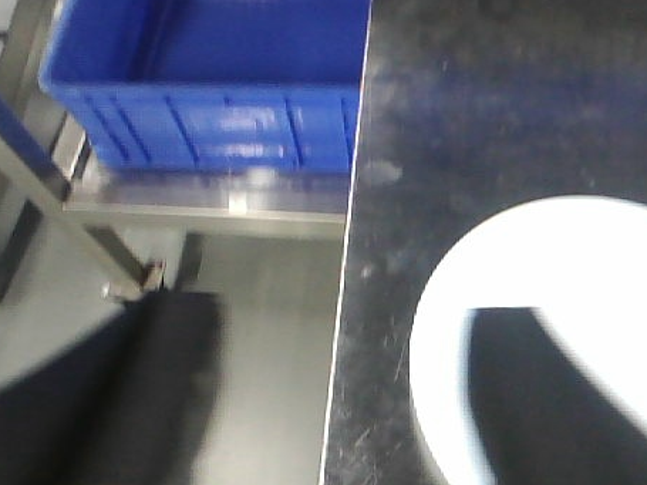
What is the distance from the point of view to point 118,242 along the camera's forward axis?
3.699 feet

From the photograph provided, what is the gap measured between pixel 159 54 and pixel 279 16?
178 mm

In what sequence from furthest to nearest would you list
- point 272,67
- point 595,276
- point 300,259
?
1. point 300,259
2. point 272,67
3. point 595,276

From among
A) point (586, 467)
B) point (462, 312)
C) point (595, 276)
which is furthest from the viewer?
point (595, 276)

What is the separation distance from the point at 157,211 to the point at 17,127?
0.640ft

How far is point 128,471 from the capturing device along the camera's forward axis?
8.1cm

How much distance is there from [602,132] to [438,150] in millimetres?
98

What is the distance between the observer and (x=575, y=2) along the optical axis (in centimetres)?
46.6

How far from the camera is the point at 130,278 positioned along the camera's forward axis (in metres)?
1.176

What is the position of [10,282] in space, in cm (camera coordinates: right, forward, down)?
(-60.9, 139.7, 7.5)

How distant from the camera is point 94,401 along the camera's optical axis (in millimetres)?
87

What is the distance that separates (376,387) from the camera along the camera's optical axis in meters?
0.370

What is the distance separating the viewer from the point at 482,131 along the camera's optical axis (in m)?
0.429

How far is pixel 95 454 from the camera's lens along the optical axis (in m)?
0.082

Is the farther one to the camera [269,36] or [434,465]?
[269,36]

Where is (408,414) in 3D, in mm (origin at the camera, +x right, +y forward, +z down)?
(43, 363, 86)

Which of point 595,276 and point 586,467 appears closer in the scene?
point 586,467

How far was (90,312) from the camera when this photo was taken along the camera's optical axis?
133.7 centimetres

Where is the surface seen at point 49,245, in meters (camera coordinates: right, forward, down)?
(-0.546, 1.417, 0.004)

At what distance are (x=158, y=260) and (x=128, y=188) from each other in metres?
0.427

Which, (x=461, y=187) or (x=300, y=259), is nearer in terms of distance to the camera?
(x=461, y=187)

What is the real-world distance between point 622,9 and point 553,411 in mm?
444

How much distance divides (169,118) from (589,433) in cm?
77.5
